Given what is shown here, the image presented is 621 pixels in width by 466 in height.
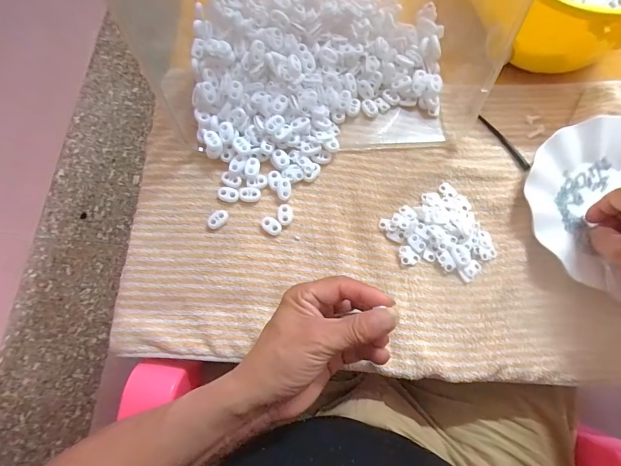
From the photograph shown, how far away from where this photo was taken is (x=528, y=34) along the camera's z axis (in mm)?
367

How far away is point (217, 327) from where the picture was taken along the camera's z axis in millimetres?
349

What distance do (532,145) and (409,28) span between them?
0.607ft

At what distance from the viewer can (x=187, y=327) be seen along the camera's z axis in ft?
1.158

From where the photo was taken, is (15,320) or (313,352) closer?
(313,352)

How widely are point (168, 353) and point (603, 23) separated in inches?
19.50

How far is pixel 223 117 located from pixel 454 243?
27.0cm

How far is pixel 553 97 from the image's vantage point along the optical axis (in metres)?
0.411

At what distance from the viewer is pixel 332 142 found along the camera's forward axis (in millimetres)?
390

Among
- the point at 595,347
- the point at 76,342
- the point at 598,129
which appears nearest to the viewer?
the point at 595,347

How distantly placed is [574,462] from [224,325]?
374 mm

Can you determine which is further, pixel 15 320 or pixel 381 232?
pixel 15 320

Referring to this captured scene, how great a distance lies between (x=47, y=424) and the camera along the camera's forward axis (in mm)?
788

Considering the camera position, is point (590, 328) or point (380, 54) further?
point (380, 54)

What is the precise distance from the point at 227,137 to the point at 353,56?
0.164m

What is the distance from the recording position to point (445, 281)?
36.0cm

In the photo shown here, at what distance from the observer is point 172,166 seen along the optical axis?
1.322 feet

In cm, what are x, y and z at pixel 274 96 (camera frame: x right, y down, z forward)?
(-3.8, -14.4, 38.7)

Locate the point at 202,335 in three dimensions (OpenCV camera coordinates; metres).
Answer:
(-0.102, 0.098, 0.350)

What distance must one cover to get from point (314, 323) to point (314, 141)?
20.2cm

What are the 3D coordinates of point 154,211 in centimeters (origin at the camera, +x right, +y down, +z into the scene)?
(-16.4, -2.2, 38.7)

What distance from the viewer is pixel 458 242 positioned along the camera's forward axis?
362mm

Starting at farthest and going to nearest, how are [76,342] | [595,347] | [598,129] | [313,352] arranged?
[76,342]
[598,129]
[595,347]
[313,352]
